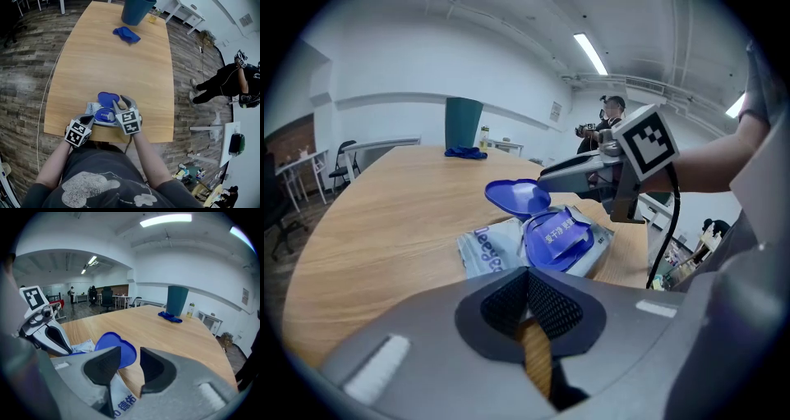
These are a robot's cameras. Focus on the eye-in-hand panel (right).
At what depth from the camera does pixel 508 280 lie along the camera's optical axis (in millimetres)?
85

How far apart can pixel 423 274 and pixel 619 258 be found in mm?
262

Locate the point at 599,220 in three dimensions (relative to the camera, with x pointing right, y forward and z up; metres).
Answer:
(0.172, 0.267, -0.033)

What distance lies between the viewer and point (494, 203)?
15.4 centimetres

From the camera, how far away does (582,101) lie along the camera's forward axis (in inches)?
119.73

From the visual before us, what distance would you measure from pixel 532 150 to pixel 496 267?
12.399 feet

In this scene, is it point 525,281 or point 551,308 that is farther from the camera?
point 525,281

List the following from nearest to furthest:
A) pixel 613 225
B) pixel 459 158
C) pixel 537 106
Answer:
1. pixel 613 225
2. pixel 459 158
3. pixel 537 106

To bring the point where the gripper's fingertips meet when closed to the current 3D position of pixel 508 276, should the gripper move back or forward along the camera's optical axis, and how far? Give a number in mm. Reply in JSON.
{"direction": "back", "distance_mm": 20}

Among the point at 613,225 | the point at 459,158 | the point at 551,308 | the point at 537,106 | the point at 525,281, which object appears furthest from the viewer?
the point at 537,106

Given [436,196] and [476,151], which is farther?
[476,151]

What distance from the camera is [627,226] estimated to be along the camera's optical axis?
0.277 m

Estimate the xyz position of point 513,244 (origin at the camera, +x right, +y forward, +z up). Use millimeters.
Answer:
(-12, 115, -36)

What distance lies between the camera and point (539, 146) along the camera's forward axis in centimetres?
354.8

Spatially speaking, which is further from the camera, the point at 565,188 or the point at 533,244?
the point at 565,188

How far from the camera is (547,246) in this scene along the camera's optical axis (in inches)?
4.81

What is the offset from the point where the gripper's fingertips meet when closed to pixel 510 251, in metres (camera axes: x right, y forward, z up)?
(-0.022, 0.001, 0.011)

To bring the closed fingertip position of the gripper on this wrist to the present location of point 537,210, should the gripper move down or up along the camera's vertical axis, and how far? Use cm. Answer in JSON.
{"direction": "up", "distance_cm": 4.7}

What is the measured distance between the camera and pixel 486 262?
106 mm

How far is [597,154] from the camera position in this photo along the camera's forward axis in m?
0.170

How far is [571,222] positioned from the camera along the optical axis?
0.153 meters

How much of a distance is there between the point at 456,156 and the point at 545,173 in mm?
465

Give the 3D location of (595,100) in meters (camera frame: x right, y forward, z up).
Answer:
(2.116, 2.786, 3.214)

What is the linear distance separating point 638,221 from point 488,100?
9.880ft

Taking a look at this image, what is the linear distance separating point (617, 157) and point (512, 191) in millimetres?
149

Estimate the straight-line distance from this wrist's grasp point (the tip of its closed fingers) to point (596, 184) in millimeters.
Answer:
126

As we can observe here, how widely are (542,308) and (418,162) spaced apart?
0.529m
